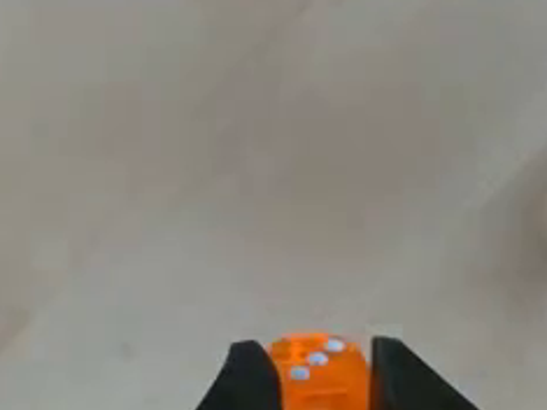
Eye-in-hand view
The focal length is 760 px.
Is point (x=336, y=324) nearer the camera than the tiny orange die at (x=322, y=394), or is it the reverse?
Answer:
tiny orange die at (x=322, y=394)
Range to point (x=408, y=324)? Measure in centimetres. Number only.
Answer:
17.1
Say the depth of point (x=1, y=66). Measure in centimetres. Number only.
Answer:
14.4
Estimate depth: point (x=199, y=119). Measure in centimetres. Number only.
Answer:
15.1
Find the depth of point (x=145, y=273). Measure in centimetres. Number only.
Answer:
16.1
How far does point (x=15, y=297) lie from the point of view of this shot? Measure in centimetres. Number only.
Answer:
16.1
